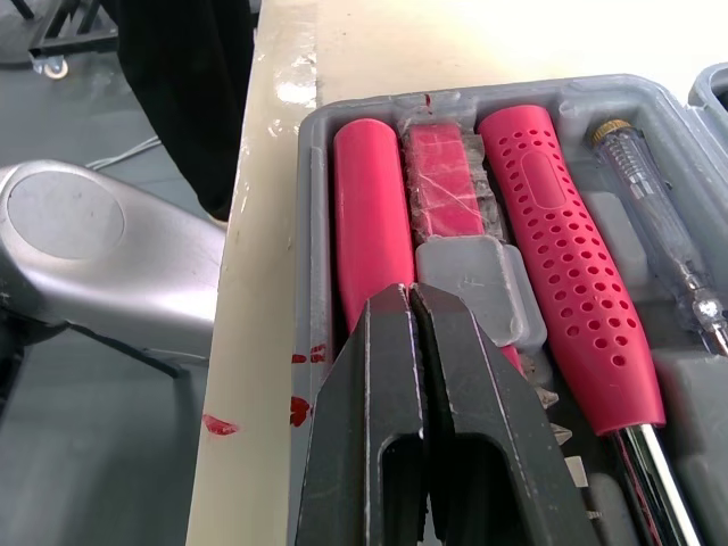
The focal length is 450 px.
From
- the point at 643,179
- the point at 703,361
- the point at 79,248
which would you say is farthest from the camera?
the point at 79,248

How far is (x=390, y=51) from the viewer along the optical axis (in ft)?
0.585

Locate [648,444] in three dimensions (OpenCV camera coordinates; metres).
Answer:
(0.056, 0.033, 0.086)

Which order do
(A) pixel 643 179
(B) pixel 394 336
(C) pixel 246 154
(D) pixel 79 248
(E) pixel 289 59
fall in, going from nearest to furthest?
(B) pixel 394 336
(A) pixel 643 179
(C) pixel 246 154
(E) pixel 289 59
(D) pixel 79 248

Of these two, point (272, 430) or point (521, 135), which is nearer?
point (272, 430)

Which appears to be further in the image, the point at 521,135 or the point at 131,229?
the point at 131,229

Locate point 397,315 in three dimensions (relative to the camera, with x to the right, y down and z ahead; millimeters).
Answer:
(6, 7, 82)

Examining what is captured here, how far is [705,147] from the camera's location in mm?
115

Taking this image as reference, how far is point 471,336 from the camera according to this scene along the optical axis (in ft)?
0.248

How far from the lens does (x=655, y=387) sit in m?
0.090

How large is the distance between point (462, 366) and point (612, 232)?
0.078 m

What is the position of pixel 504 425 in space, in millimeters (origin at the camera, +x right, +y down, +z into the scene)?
(18, 19, 57)

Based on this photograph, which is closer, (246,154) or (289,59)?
(246,154)

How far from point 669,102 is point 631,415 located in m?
0.093

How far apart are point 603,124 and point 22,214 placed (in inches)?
11.29

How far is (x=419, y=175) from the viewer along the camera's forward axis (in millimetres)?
126

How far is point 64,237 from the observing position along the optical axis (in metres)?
0.253

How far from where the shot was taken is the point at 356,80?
0.171 m

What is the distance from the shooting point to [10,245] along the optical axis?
23.6cm

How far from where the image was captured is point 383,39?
18.3 centimetres

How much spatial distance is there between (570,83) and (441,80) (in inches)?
1.86

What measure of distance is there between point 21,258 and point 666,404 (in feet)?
0.966

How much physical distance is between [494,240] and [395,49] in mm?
111
